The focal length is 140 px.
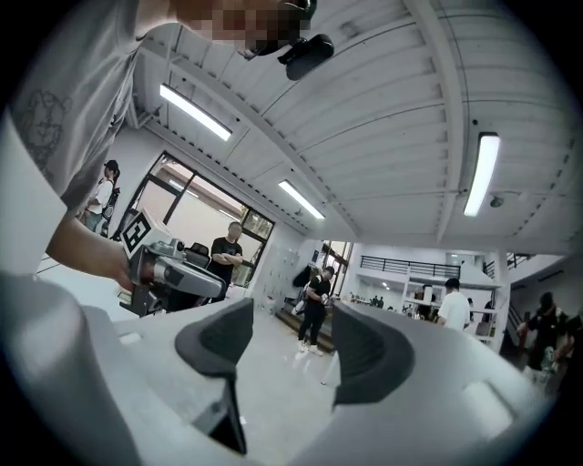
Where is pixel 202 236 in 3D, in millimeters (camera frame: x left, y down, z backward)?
(2231, 101, -3025)

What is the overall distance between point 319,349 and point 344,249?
12.328ft

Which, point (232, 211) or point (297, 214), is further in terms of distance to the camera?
point (232, 211)

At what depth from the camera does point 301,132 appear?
1553 mm

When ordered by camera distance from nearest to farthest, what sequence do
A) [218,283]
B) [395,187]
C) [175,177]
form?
1. [218,283]
2. [395,187]
3. [175,177]

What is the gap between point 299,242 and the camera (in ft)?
15.969

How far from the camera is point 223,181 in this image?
10.187ft

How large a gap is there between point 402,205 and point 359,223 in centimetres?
122.8

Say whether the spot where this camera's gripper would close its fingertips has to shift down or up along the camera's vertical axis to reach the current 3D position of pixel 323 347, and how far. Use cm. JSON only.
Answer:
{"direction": "down", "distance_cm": 227.9}

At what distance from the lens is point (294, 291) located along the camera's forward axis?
447.4 cm

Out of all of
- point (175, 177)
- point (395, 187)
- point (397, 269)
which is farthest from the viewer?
point (397, 269)

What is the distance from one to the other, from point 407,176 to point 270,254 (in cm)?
349.3

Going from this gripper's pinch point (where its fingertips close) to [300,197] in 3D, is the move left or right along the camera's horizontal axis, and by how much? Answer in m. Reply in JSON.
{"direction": "right", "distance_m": 0.126}

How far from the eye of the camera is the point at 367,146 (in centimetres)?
139.9

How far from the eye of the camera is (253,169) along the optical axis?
8.704ft

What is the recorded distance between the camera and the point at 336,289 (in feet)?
16.734

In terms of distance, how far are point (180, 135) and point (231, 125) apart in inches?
60.49

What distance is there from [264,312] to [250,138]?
12.388 feet

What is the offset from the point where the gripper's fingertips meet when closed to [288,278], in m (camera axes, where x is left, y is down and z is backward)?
(0.141, 1.297, -3.797)

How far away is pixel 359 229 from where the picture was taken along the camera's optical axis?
3.483 m

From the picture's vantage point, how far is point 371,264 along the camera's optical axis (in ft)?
16.188

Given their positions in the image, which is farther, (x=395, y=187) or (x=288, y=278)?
(x=288, y=278)

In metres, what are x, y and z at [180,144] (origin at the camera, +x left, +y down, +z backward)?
(2.409, -1.885, -2.149)

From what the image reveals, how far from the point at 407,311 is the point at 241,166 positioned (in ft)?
14.230

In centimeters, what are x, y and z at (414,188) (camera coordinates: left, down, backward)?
(-182.3, -65.0, -161.5)

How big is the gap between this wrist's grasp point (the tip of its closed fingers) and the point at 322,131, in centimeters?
189.7

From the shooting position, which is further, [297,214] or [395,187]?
[297,214]
